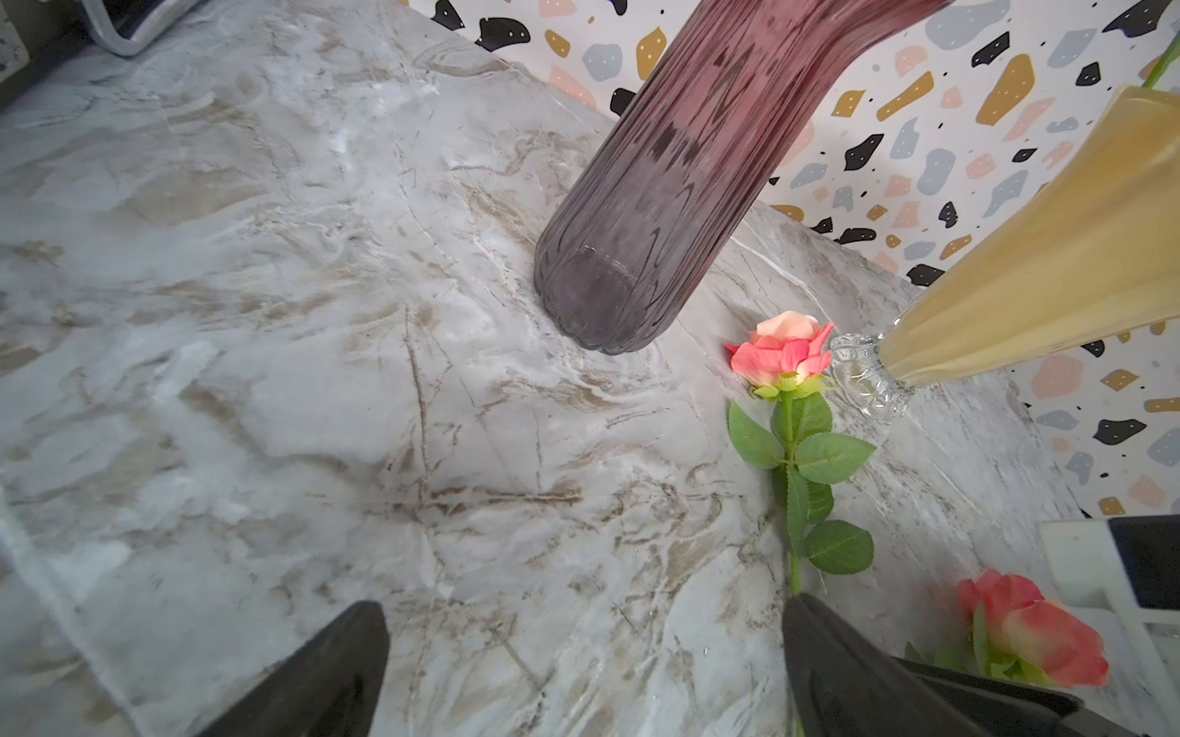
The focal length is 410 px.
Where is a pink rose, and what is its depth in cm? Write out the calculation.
Pixel: (784, 349)
Endpoints: (771, 319), (793, 372)
Size in the image = sqrt((793 - 771)^2 + (372 - 319)^2) = 57 px
True size: about 4.2 cm
Depth = focal length * true size / size in the image = 410 * 4.2 / 57 = 30.2 cm
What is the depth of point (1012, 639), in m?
0.288
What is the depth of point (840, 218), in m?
0.555
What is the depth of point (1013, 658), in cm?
28.6
